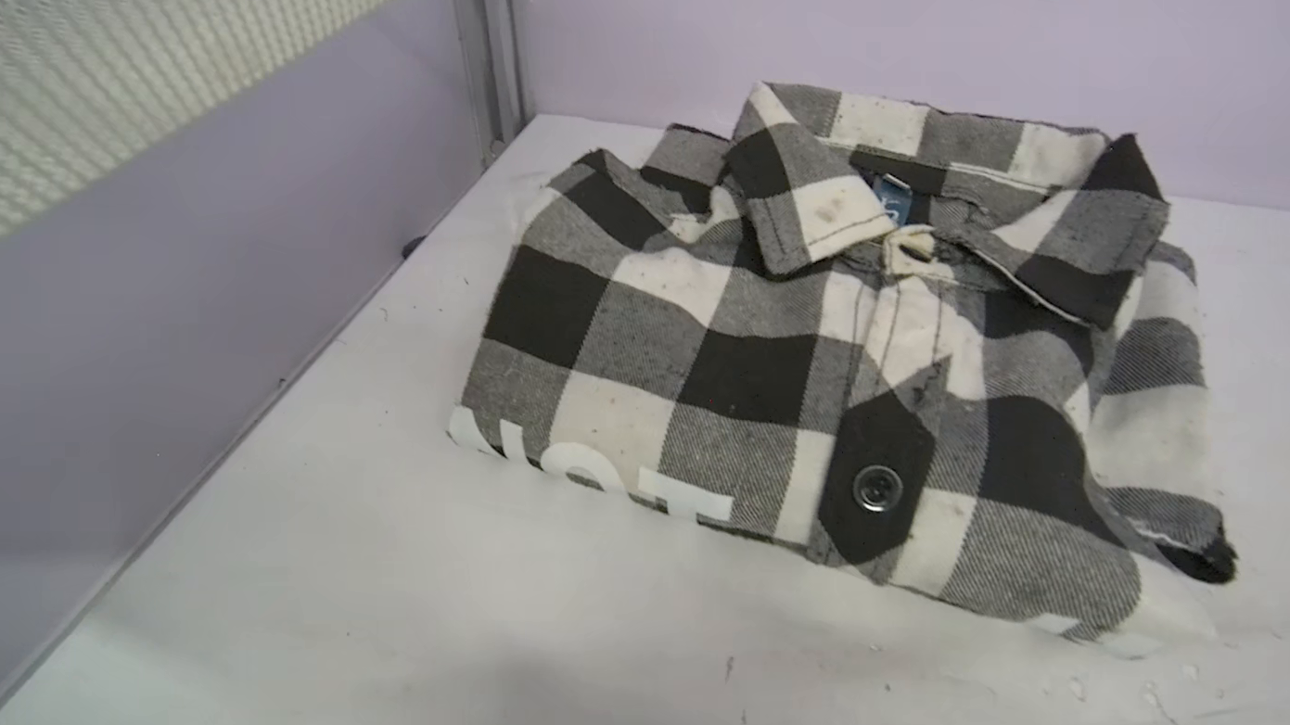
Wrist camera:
[request] Tell me the width of the black-and-white checked cloth shirt at <920, 400> in the real world. Round it.
[reply] 24 cm.
[request] If you measured straight from the dark button at <876, 481> to the black-and-white checked cloth shirt at <920, 400> with a ruler, what would you get? Round it.
[reply] 3 cm.
